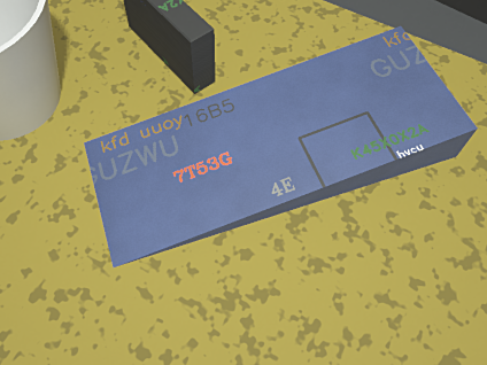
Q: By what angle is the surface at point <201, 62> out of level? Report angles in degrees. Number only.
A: 90
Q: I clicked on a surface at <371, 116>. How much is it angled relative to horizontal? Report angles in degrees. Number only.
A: 8
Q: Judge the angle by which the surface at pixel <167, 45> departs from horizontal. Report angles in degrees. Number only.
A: 90
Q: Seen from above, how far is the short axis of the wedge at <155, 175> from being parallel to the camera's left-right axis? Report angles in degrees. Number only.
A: 66
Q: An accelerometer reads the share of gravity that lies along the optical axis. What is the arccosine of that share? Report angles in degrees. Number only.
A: 28
